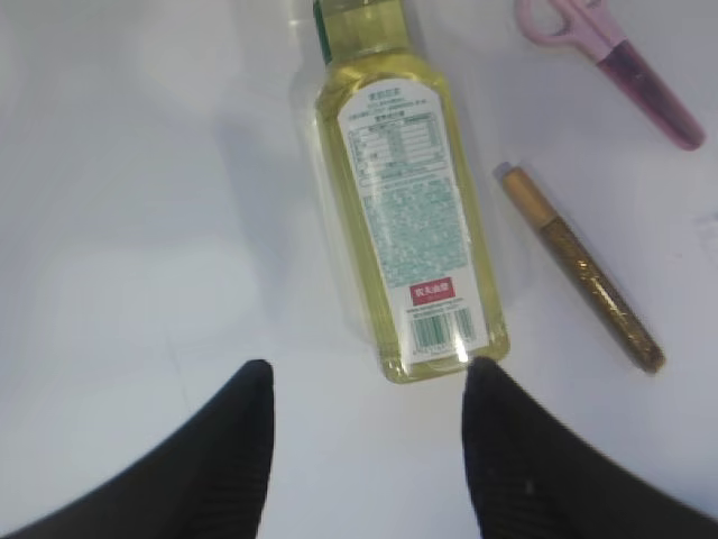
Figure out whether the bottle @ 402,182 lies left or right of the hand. The answer is right.
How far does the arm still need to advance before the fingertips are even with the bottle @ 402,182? About 4.9 inches, forward only.
